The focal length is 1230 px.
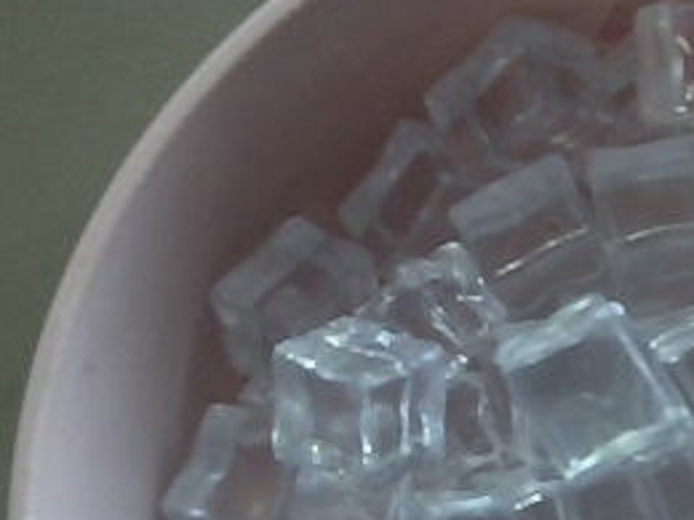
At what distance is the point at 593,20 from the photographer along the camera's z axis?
215 mm

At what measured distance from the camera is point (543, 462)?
0.208 metres

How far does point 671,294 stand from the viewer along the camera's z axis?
0.689 feet

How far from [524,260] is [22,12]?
13.4 cm

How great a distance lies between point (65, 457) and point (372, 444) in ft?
0.172

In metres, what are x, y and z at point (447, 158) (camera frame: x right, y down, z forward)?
(0.018, -0.018, 0.223)

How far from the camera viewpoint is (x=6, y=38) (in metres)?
0.281

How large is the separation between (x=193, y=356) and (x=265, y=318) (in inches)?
0.58

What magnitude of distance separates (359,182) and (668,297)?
60mm

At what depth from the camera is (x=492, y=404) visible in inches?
8.22

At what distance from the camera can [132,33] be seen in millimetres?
278

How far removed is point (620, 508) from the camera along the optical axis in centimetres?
20.6

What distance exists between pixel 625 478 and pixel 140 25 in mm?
147

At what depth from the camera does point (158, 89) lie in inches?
10.90

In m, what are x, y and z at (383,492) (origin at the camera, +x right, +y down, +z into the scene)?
(0.006, 0.040, 0.210)

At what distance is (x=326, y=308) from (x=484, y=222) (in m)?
0.032

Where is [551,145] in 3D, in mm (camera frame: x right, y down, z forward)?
(36, -20, 217)

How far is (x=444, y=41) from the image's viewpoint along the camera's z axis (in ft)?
0.693
